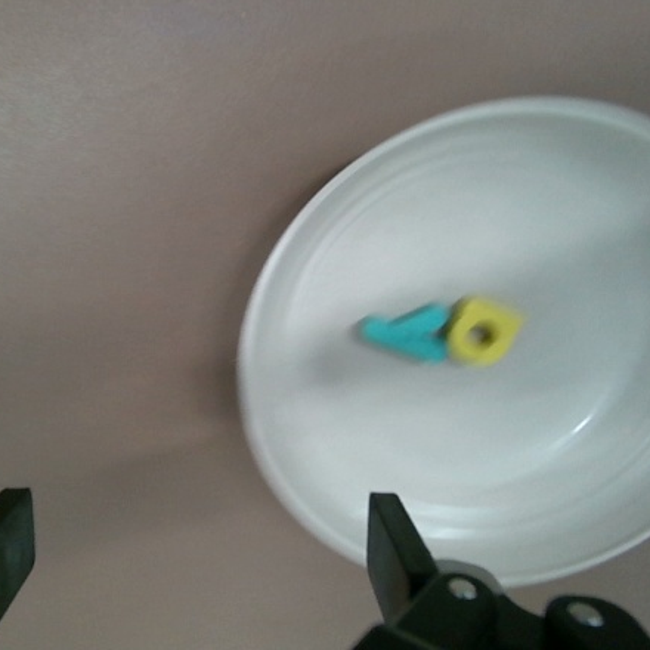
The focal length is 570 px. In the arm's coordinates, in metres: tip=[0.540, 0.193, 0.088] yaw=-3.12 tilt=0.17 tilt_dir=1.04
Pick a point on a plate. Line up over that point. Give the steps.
Plate: pixel (536, 464)
Spot straight below the gripper: (235, 377)
Error right in the image ≈ 0.134 m
Error up in the image ≈ -0.037 m
Image right, in the arm's axes = (cos(yaw), sin(yaw)) = (cos(-3.12), sin(-3.12)) = (-1.000, -0.022)
Image up, in the arm's axes = (-sin(yaw), cos(yaw)) = (0.022, -1.000)
Move = error right × image right + error up × image up = 0.134 × (-1.000, -0.022) + (-0.037) × (0.022, -1.000) = (-0.135, 0.034) m
New position = tip + move = (0.540, 0.193) + (-0.135, 0.034) = (0.405, 0.227) m
Distance to move = √((-0.135)² + 0.034²) = 0.139 m
Lined up before the move (within 0.02 m)? 0.139 ≥ 0.02, so no
